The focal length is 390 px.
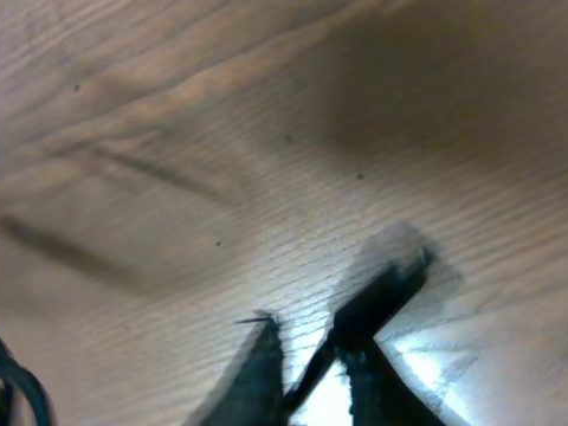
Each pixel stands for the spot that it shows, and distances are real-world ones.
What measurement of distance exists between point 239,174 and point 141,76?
8.4 cm

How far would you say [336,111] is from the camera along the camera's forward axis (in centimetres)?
20.5

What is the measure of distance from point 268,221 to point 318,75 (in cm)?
8.5

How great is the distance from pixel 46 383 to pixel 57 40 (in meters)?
0.216

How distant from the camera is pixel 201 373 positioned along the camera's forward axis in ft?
0.751

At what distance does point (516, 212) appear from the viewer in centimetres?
18.8

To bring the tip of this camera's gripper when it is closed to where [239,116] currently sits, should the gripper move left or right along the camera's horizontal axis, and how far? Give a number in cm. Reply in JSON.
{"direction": "left", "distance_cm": 2.9}

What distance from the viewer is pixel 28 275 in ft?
0.825

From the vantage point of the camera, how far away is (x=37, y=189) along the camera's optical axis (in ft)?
0.811

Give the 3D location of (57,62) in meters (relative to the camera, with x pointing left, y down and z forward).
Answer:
(0.138, -0.092, 0.240)

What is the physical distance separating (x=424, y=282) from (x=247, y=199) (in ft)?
0.347

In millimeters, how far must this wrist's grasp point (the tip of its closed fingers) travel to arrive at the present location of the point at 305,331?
124

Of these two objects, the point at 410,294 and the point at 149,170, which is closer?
the point at 410,294

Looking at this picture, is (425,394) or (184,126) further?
(184,126)

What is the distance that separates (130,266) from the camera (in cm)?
23.6

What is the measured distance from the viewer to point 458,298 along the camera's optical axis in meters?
0.196

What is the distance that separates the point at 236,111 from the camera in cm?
21.7

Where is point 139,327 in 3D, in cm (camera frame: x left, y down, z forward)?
(8.7, 6.9, 23.6)

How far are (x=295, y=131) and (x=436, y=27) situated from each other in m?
0.090

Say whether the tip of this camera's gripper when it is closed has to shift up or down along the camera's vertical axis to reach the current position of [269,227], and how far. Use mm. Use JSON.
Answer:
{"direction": "up", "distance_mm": 26}

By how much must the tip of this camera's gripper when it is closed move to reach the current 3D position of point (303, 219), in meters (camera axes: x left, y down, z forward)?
(-0.006, -0.031, 0.117)

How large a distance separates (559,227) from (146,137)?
0.229m

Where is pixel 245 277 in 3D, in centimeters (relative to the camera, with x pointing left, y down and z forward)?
(2.2, 3.7, 22.0)

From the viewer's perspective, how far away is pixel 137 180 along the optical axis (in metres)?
0.232

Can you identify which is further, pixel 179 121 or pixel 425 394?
pixel 179 121
